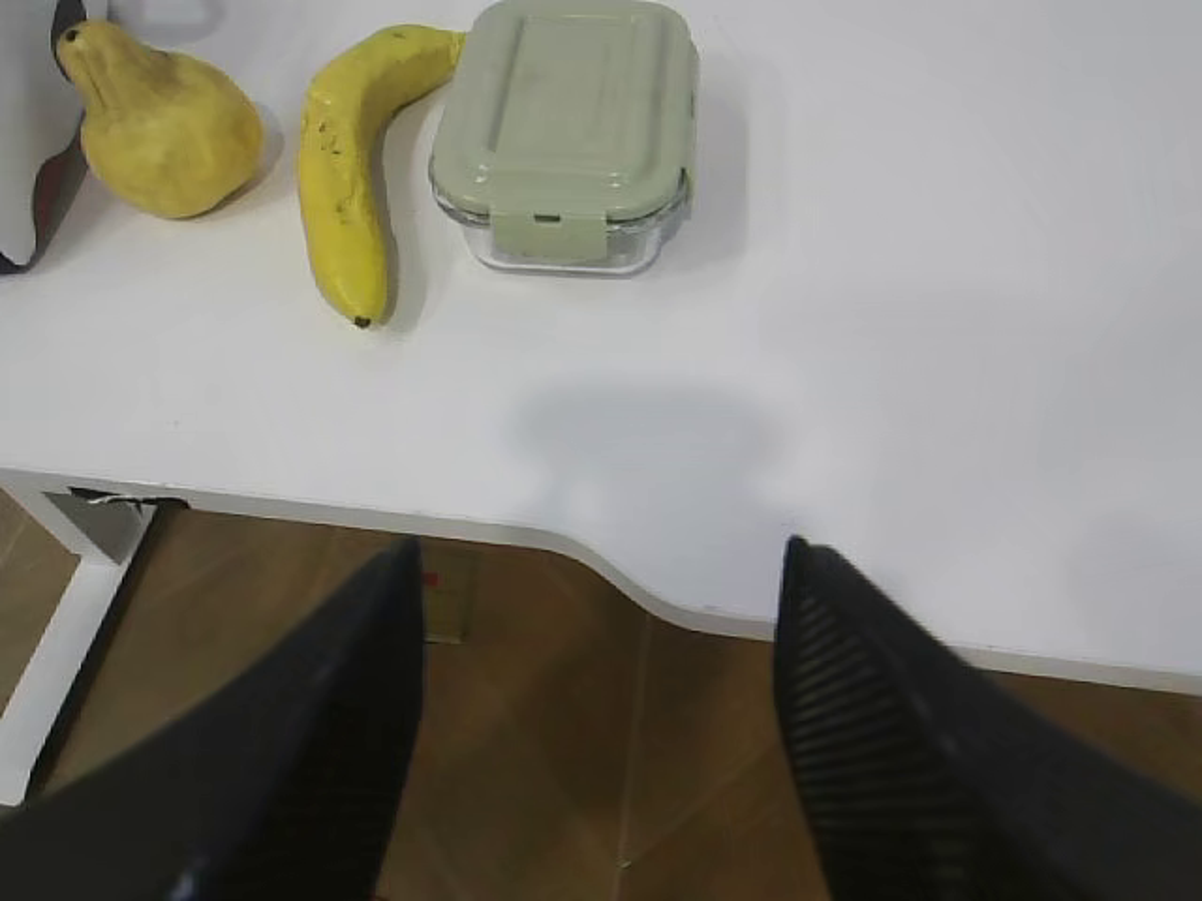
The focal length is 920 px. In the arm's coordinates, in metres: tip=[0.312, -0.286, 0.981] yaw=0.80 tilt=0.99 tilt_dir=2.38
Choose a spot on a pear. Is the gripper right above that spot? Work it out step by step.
Pear: pixel (166, 128)
Spot straight below the gripper: (597, 832)
Gap right in the image ≈ -0.178 m
Gap up in the image ≈ 0.271 m
Image right, in the arm's axes = (cos(yaw), sin(yaw)) = (cos(0.80), sin(0.80)) = (0.697, 0.717)
Image up, in the arm's axes = (-sin(yaw), cos(yaw)) = (-0.717, 0.697)
Move = gap right * image right + gap up * image up = -0.178 * (0.697, 0.717) + 0.271 * (-0.717, 0.697) = (-0.318, 0.061) m
Goal = tip + move = (0.312, -0.286) + (-0.318, 0.061) = (-0.006, -0.225) m
Distance to move = sqrt((-0.318)^2 + 0.061^2) = 0.324 m
Lined up (within 0.02 m)? 0.324 >= 0.02, so no
